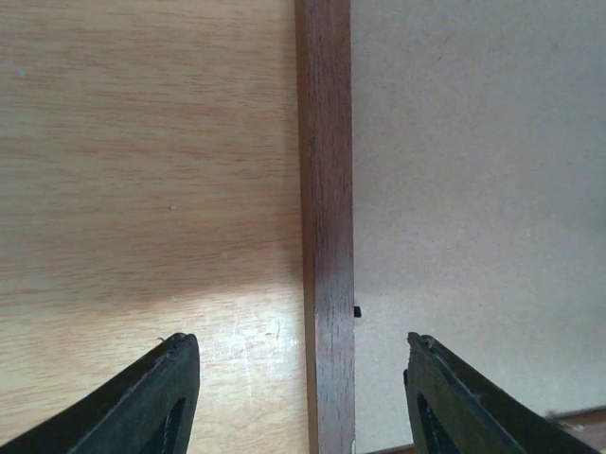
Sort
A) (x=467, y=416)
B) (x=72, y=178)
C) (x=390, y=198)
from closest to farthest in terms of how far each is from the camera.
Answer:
(x=467, y=416) → (x=72, y=178) → (x=390, y=198)

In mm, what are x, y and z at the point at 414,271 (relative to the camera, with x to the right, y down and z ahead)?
(46, 19, 149)

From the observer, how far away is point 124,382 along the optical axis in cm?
6.7

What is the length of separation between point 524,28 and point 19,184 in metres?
0.190

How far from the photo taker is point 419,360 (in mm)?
90

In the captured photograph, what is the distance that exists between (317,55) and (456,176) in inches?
2.82

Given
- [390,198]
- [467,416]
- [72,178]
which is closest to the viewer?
[467,416]

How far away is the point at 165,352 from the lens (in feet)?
0.267

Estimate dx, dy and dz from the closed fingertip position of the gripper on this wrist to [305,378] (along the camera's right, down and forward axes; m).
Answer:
(0.002, 0.028, 0.053)

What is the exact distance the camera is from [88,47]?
11.6 centimetres

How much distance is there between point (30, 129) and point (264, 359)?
0.113 meters

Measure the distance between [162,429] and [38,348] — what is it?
0.076m

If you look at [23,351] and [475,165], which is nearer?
[23,351]

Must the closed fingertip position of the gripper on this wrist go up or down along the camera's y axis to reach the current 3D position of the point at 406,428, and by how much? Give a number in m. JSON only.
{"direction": "down", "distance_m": 0.055}

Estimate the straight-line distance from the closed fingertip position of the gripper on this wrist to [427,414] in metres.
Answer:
0.032

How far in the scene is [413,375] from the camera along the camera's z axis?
0.313ft

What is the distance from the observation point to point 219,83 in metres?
0.126

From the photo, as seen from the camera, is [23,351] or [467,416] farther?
[23,351]

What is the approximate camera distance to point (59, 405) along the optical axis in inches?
5.13

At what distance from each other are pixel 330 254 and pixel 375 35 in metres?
0.081

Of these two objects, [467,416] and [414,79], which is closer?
[467,416]

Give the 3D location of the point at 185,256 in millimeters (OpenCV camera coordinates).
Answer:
(-41, 12, 132)

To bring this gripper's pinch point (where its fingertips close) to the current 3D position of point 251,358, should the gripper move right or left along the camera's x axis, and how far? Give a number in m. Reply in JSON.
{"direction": "left", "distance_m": 0.019}

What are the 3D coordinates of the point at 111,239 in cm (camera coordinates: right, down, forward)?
(-6.4, 0.5, 12.6)

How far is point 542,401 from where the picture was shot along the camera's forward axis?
6.57 inches

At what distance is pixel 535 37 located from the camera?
0.475 ft

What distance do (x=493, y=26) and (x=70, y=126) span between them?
15.6 centimetres
